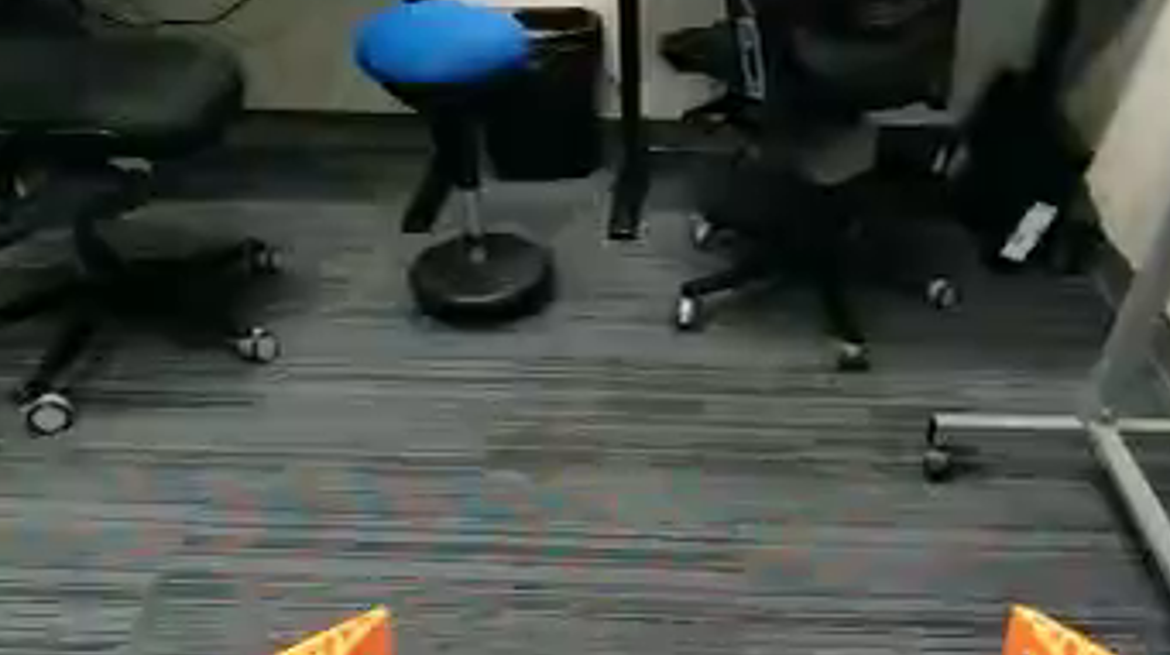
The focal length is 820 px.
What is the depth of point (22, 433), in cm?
152.2
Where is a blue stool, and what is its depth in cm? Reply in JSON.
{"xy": [444, 53], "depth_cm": 144.0}
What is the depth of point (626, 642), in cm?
119.9
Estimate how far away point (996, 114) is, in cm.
219.6
